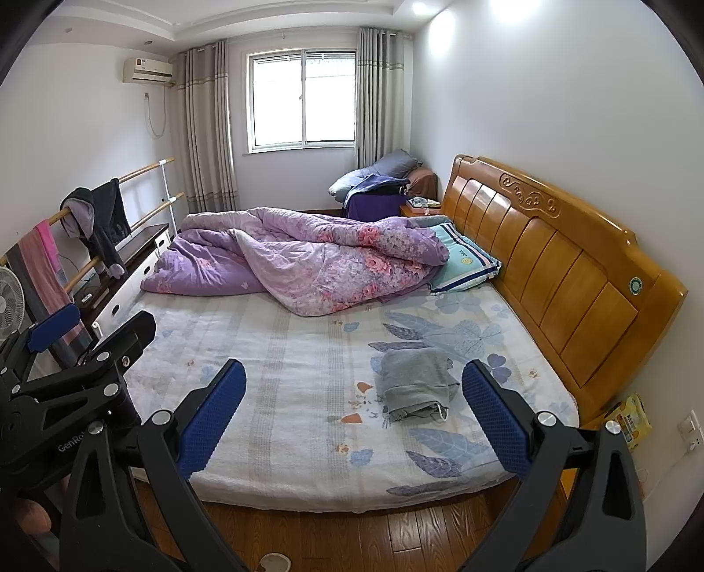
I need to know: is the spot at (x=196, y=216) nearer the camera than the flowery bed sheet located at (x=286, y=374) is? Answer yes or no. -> no
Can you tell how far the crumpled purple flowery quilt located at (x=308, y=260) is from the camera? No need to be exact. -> That's 1.3 meters.
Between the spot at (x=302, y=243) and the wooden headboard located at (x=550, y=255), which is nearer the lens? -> Should be the wooden headboard located at (x=550, y=255).
